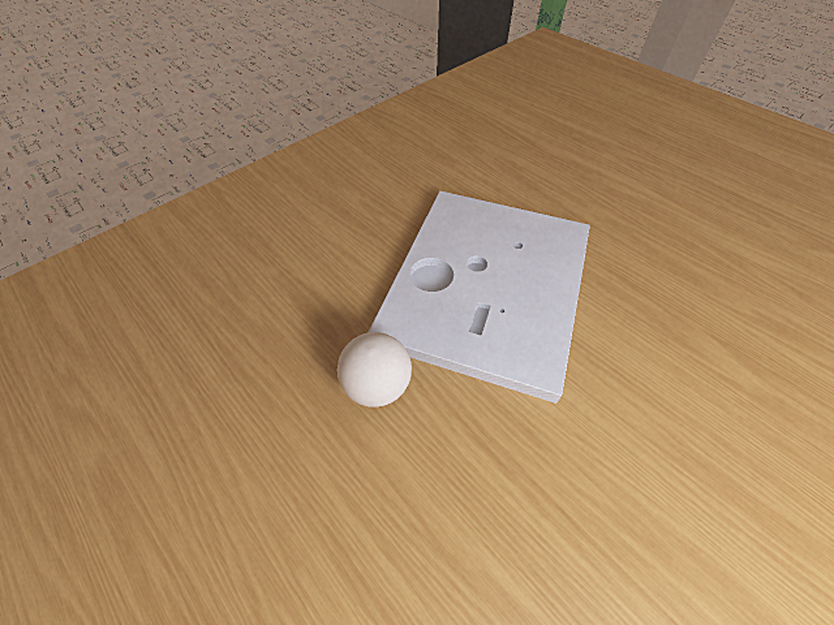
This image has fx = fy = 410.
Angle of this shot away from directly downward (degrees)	35
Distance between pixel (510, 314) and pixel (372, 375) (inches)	6
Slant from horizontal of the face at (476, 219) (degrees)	0
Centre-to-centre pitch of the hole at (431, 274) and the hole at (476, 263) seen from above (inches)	2
